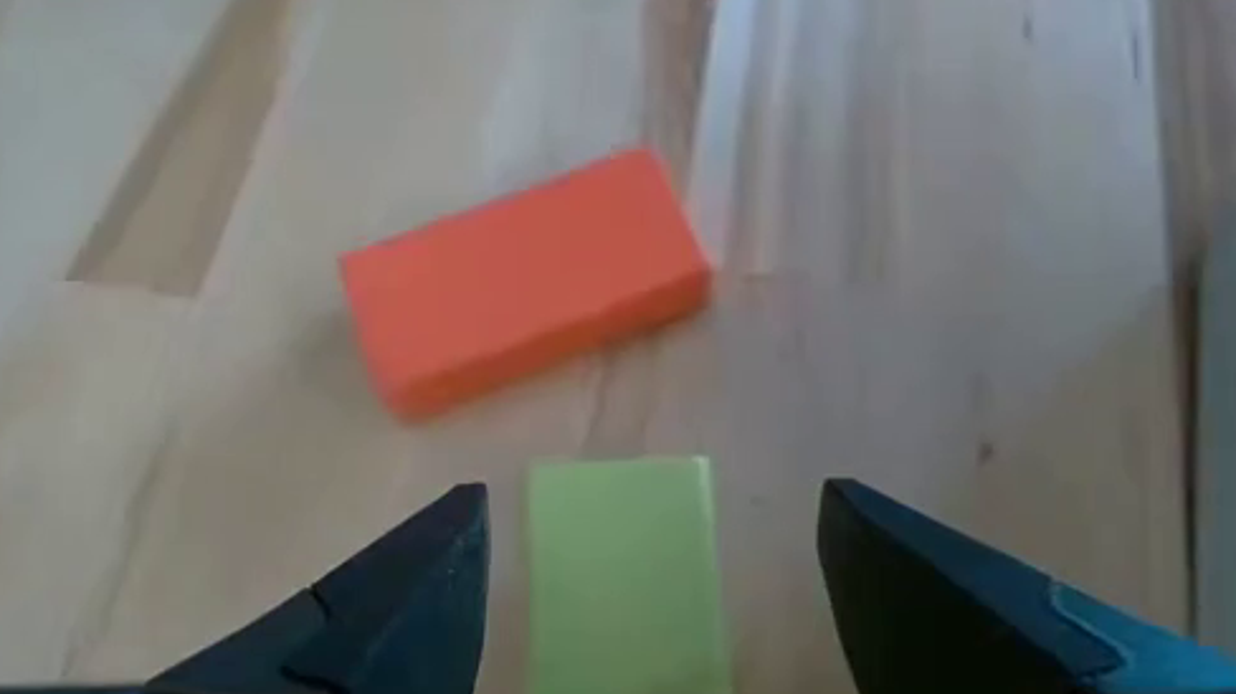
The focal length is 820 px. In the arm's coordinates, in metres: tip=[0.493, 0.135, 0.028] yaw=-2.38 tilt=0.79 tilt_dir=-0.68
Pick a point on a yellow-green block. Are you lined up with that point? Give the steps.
Yellow-green block: pixel (629, 586)
Going straight down, the gripper lands at: (667, 537)
Offset right in the picture ≈ -0.005 m
Offset up in the picture ≈ -0.007 m
Picture right, in the arm's axes = (cos(yaw), sin(yaw)) = (cos(-2.38), sin(-2.38)) = (-0.724, -0.690)
Picture up, in the arm's axes = (-sin(yaw), cos(yaw)) = (0.690, -0.724)
Move = offset right × picture right + offset up × picture up = -0.005 × (-0.724, -0.690) + (-0.007) × (0.690, -0.724) = (-0.001, 0.009) m
New position = tip + move = (0.493, 0.135) + (-0.001, 0.009) = (0.492, 0.144) m
Length of the move = √((-0.001)² + 0.009²) = 0.009 m
Lined up (within 0.02 m)? 0.009 < 0.02, so yes
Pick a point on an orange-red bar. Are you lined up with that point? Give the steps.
Orange-red bar: pixel (528, 282)
Going straight down, the gripper lands at: (667, 537)
Offset right in the picture ≈ -0.022 m
Offset up in the picture ≈ 0.045 m
Picture right, in the arm's axes = (cos(yaw), sin(yaw)) = (cos(-2.38), sin(-2.38)) = (-0.724, -0.690)
Picture up, in the arm's axes = (-sin(yaw), cos(yaw)) = (0.690, -0.724)
Move = offset right × picture right + offset up × picture up = -0.022 × (-0.724, -0.690) + 0.045 × (0.690, -0.724) = (0.047, -0.017) m
New position = tip + move = (0.493, 0.135) + (0.047, -0.017) = (0.540, 0.118) m
Length of the move = √(0.047² + (-0.017)²) = 0.050 m
Lined up (within 0.02 m)? 0.050 ≥ 0.02, so no
